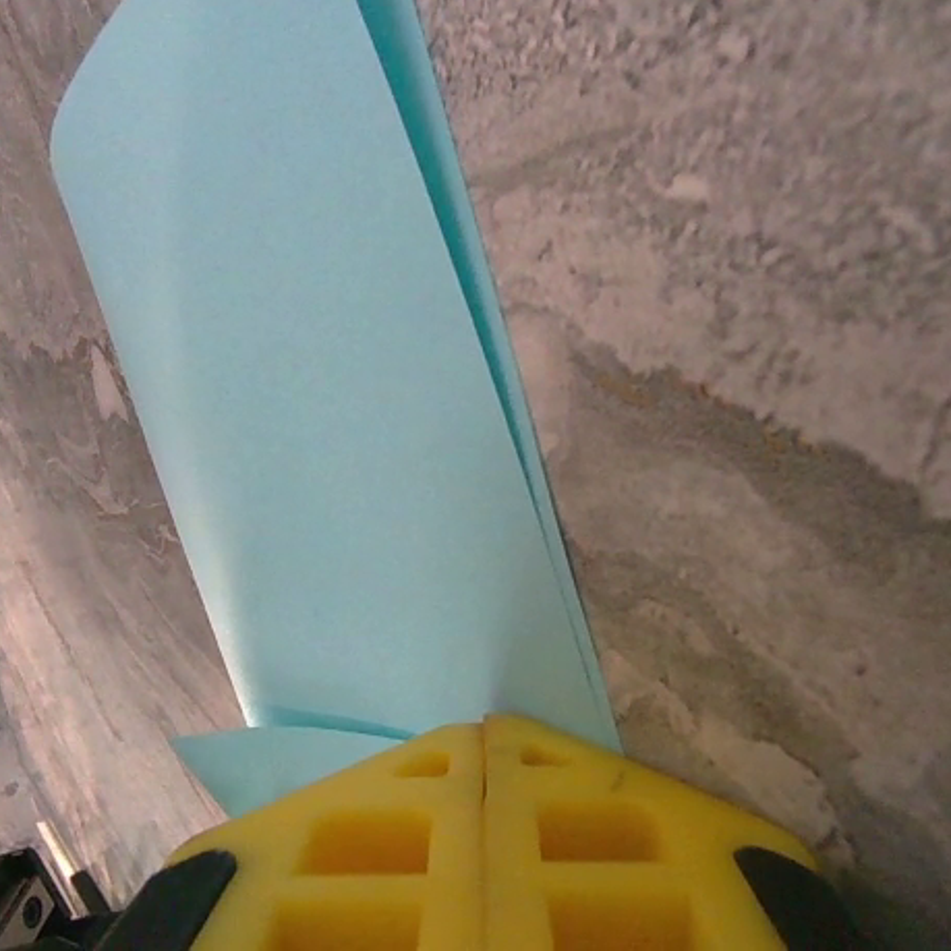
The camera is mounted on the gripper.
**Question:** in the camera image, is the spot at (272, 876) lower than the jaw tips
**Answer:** yes

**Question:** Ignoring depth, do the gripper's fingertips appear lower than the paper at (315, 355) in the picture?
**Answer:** yes

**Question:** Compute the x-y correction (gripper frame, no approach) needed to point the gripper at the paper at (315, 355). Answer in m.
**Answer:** 0.02 metres to the left, 0.04 metres up

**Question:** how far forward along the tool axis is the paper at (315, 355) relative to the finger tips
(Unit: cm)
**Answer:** 3 centimetres

